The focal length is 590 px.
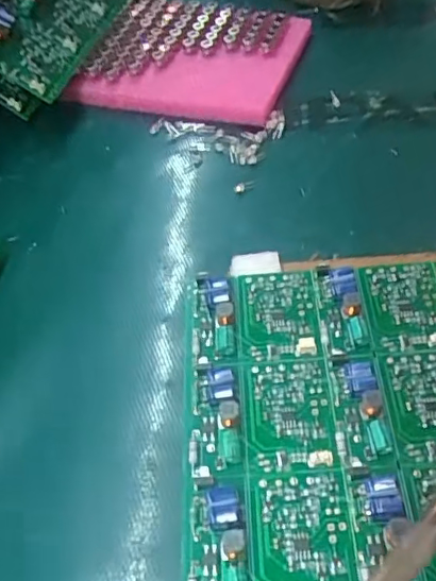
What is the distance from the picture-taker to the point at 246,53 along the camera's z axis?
0.37m

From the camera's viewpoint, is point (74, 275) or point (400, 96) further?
point (400, 96)

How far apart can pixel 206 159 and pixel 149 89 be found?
0.205 feet

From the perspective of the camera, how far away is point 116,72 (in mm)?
362

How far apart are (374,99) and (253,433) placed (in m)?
0.23

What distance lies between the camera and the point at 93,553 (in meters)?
0.20

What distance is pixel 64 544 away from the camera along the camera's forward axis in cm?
19.9

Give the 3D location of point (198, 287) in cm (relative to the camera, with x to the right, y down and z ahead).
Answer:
(-0.8, -0.1, 25.3)

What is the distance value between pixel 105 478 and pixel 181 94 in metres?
0.23

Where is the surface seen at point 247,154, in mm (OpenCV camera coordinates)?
(16, -73, 328)

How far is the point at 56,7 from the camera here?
0.37 metres

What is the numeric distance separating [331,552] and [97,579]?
3.05 inches

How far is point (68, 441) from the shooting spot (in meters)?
0.23

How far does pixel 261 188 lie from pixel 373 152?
0.217 feet

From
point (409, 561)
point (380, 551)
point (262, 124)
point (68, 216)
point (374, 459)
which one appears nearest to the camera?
point (409, 561)

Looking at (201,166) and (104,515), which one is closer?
(104,515)

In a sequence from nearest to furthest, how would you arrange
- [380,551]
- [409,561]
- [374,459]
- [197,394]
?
[409,561] < [380,551] < [374,459] < [197,394]

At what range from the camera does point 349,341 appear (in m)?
0.23

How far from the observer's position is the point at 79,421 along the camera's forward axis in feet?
0.76

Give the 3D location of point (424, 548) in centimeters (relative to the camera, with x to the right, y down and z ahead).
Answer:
(5.3, 6.6, 14.5)

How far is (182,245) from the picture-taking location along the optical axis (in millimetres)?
289

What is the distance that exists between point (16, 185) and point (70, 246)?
0.06 metres

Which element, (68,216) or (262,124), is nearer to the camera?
(68,216)
